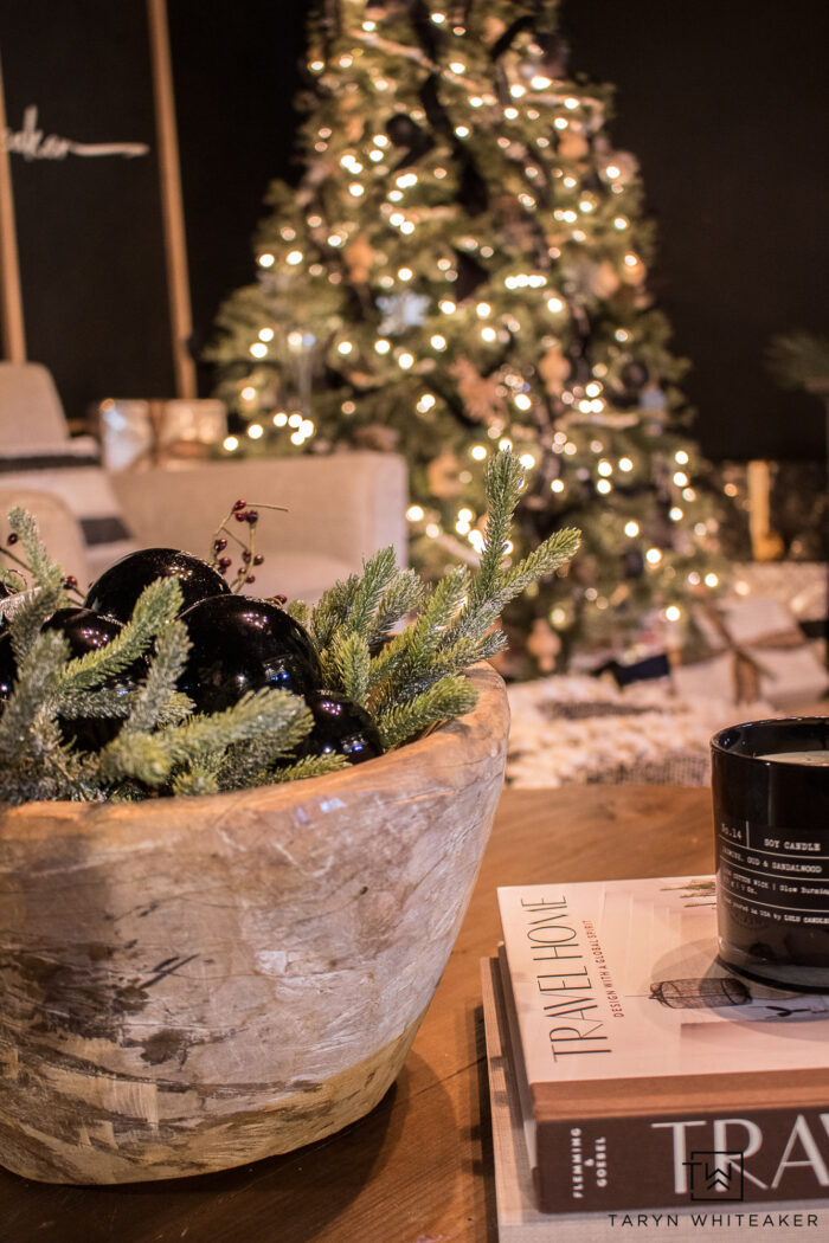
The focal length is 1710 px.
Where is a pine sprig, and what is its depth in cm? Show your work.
Position in the image: (127, 639)
Edge pixels: (60, 693), (179, 587)
Size in pixels = √((179 - 60)² + (693 - 587)²) = 159 px
Actual size ≈ 7.6 cm
Depth = focal length × actual size / size in pixels = 1710 × 7.6 / 159 = 81.7 cm
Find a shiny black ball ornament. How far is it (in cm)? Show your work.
Position in the image: (146, 573)
Edge pixels: (87, 592), (217, 571)
Size in pixels = √((217 - 87)² + (592 - 571)²) = 132 px
Actual size ≈ 7.7 cm
Depth = focal length × actual size / size in pixels = 1710 × 7.7 / 132 = 99.8 cm
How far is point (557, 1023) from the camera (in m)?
0.900
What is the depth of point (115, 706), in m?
0.844
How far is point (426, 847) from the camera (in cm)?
83.2
